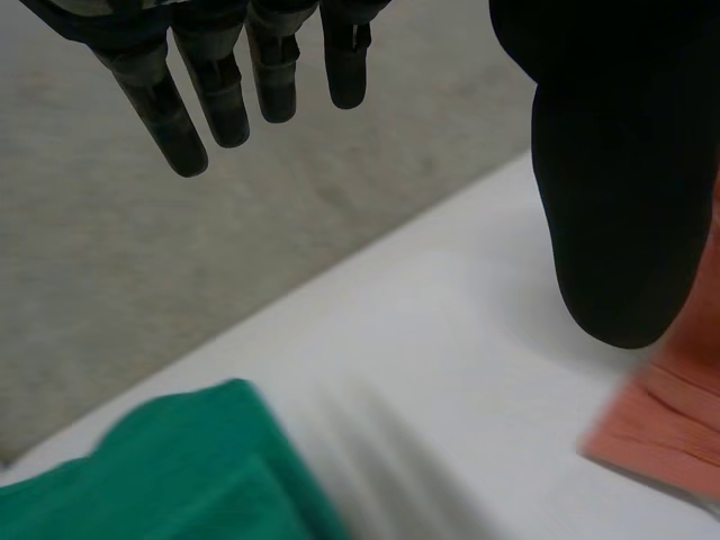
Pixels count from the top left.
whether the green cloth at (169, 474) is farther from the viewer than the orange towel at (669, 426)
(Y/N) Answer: Y
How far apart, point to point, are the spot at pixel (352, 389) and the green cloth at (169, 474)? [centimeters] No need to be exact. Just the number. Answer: 17
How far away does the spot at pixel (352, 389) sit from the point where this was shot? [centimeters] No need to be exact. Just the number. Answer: 38
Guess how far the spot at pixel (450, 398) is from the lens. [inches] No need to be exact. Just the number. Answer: 12
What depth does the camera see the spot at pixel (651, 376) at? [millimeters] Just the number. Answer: 259
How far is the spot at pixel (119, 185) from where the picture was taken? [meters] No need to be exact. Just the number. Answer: 0.60
